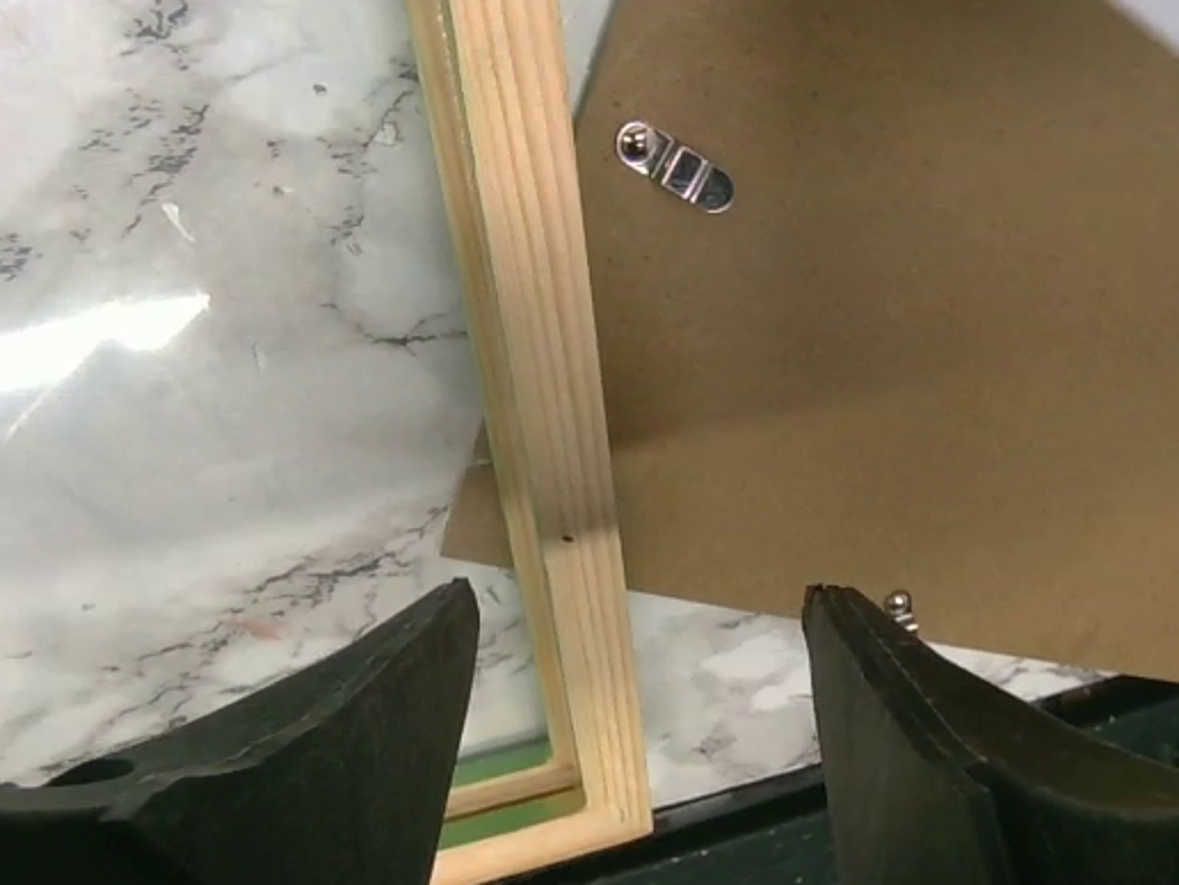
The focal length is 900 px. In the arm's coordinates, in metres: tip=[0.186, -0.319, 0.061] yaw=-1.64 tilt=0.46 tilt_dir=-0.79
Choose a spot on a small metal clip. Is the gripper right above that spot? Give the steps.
Small metal clip: at (647, 152)
Going straight down, the gripper lands at: (612, 530)
Error right in the image ≈ 0.015 m
Error up in the image ≈ 0.064 m
Image right, in the arm's axes = (cos(yaw), sin(yaw)) = (cos(-1.64), sin(-1.64)) = (-0.069, -0.998)
Image up, in the arm's axes = (-sin(yaw), cos(yaw)) = (0.998, -0.069)
Move = error right × image right + error up × image up = 0.015 × (-0.069, -0.998) + 0.064 × (0.998, -0.069) = (0.063, -0.019) m
Target = tip + move = (0.186, -0.319) + (0.063, -0.019) = (0.249, -0.338) m
Distance to move = √(0.063² + (-0.019)²) = 0.066 m
Lined up (within 0.02 m)? 0.066 ≥ 0.02, so no
